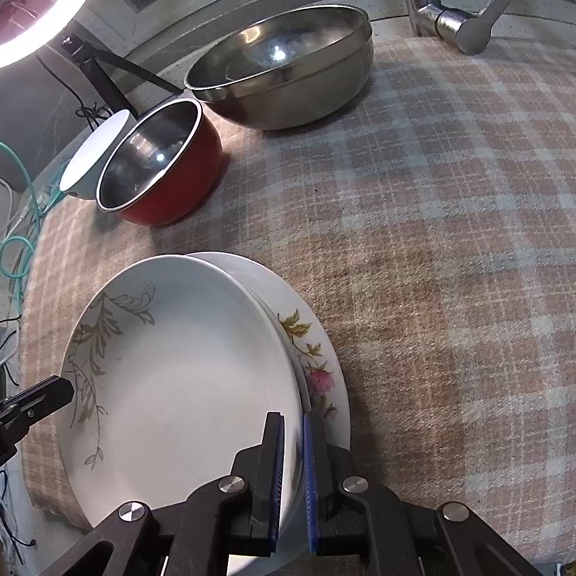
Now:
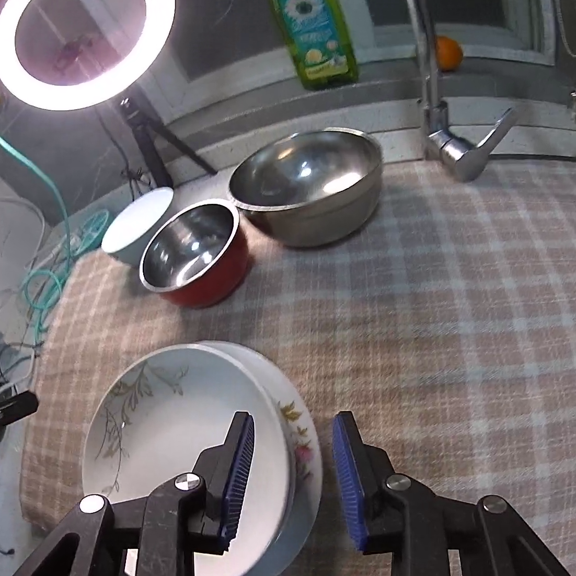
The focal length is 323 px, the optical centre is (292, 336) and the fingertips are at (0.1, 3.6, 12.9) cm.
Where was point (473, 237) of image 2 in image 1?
[492, 105]
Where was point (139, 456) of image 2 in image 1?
[121, 414]
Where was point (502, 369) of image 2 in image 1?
[557, 253]
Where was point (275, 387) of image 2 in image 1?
[271, 296]
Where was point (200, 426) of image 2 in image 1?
[185, 362]
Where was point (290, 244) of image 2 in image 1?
[270, 128]
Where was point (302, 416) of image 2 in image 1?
[312, 328]
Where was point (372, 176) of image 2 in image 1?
[359, 35]
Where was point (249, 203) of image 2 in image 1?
[211, 86]
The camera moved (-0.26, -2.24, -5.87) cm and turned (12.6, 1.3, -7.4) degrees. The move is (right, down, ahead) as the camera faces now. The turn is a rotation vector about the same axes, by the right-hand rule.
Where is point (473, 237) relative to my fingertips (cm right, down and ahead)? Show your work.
Same point in image 1: (492, 105)
Lens distortion: too large to triangulate
Estimated depth ≈ 25.6 cm
Right of the camera ≈ 16.9 cm
Down from the camera ≈ -9.2 cm
From the fingertips = (right, down, depth) − fingertips = (16.9, -9.2, 25.6) − (0.1, 3.6, 12.9) = (16.8, -12.8, 12.7) cm
Between the fingers? no
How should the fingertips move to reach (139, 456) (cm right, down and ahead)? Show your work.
Same point in image 1: (121, 414)
Lens distortion: significant, but it mostly cancels in the depth
Without the rotation = (121, 414) rotated by (-12.6, -1.3, 7.4) degrees = (84, 470)
Shift in x = 84 − 139 = -55 px
Pixels from centre = 84 − 292 = -208 px
Depth = (focal length × move right − pixels from centre × move ahead) ÷ shift = (323 × (-0.26) − (-208) × (-5.87)) ÷ (-55) = (-83.98 − 1220.96) ÷ (-55) = -1304.94 ÷ (-55) = 23.7 cm
Right of the camera ≈ -12.9 cm
Down from the camera ≈ 10.1 cm
From the fingertips = (right, down, depth) − fingertips = (-12.9, 10.1, 23.7) − (0.1, 3.6, 12.9) = (-13.0, 6.5, 10.8) cm
Between the fingers? no
